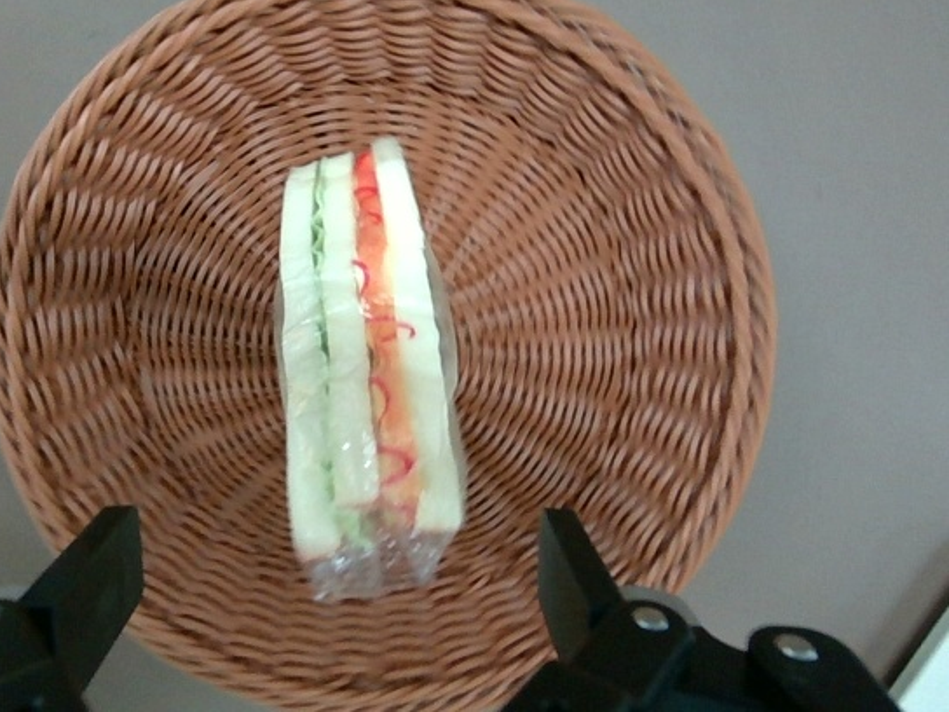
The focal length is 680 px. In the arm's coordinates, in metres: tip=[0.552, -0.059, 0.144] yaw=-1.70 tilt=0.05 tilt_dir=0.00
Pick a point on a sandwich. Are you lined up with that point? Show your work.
Sandwich: at (365, 367)
Where the gripper would land: (350, 490)
Gap right in the picture: about 0.003 m
Gap up in the picture: about 0.029 m
Picture right, in the arm's axes = (cos(yaw), sin(yaw)) = (cos(-1.70), sin(-1.70)) = (-0.129, -0.992)
Picture up, in the arm's axes = (-sin(yaw), cos(yaw)) = (0.992, -0.129)
Move = gap right * picture right + gap up * picture up = 0.003 * (-0.129, -0.992) + 0.029 * (0.992, -0.129) = (0.028, -0.007) m
Target = tip + move = (0.552, -0.059) + (0.028, -0.007) = (0.580, -0.066) m
Distance to move = sqrt(0.028^2 + (-0.007)^2) = 0.029 m
Lined up (within 0.02 m)? 0.029 >= 0.02, so no
